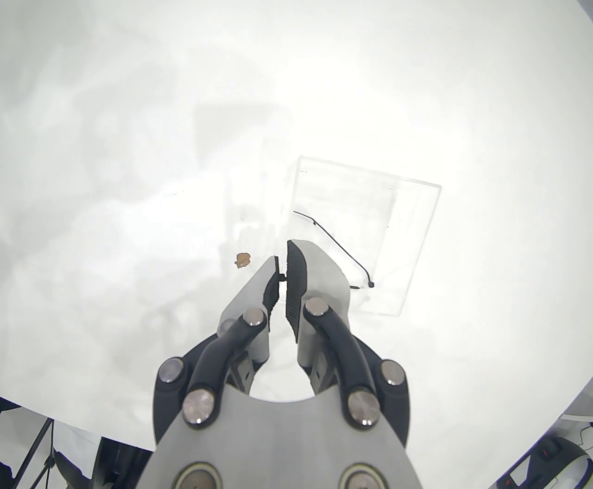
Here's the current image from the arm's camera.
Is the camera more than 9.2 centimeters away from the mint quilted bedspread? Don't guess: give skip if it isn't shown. skip
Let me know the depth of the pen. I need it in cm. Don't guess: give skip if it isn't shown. skip
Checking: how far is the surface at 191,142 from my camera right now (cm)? Around 16.3 centimeters
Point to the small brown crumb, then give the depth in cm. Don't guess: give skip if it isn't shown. 243,260, 18.7 centimeters
